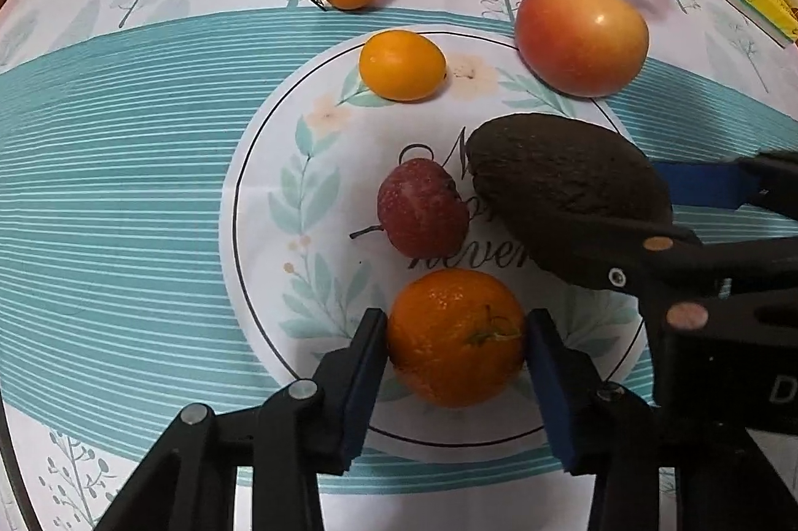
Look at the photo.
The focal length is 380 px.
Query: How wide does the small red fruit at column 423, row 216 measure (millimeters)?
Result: Something like 27mm.
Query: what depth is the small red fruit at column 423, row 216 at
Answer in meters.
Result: 0.117m from the camera.
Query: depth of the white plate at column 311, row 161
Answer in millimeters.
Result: About 147mm from the camera.
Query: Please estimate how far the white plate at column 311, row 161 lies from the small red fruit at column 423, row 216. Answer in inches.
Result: Approximately 2.5in.
